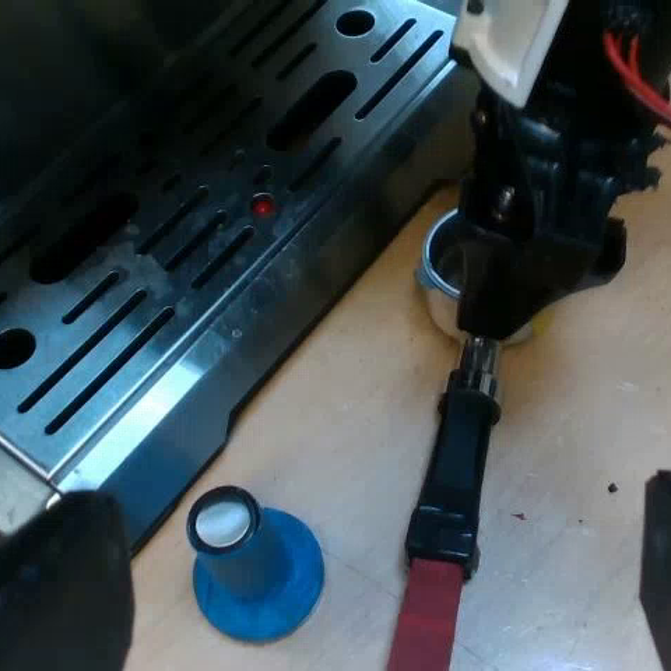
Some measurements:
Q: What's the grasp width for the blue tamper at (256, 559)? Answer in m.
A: approximately 0.049 meters
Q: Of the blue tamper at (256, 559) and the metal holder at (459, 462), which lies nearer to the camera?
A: the blue tamper
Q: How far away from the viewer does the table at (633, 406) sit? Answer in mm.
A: approximately 363 millimeters
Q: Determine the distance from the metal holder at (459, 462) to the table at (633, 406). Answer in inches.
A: approximately 3.4 inches
